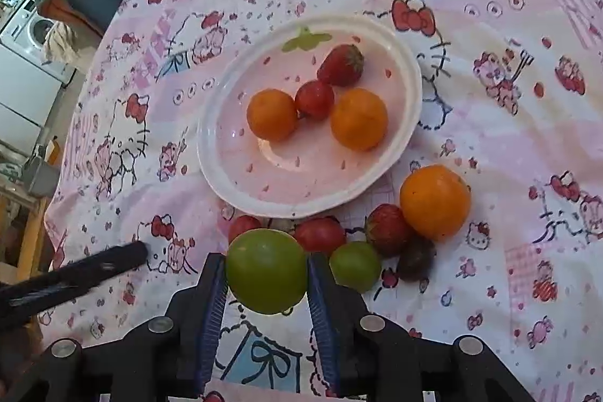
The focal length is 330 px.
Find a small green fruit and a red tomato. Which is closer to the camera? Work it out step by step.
Small green fruit: pixel (355, 266), depth ≈ 18.2 cm
Red tomato: pixel (315, 99), depth ≈ 25.4 cm
Compare the depths: 18.2 < 25.4
Closer: small green fruit
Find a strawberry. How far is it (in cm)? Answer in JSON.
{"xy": [342, 65], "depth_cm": 25.2}
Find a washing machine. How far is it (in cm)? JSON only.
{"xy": [34, 29], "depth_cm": 204.7}
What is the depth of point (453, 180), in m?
0.163
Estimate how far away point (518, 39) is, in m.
0.178
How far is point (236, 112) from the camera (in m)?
0.315
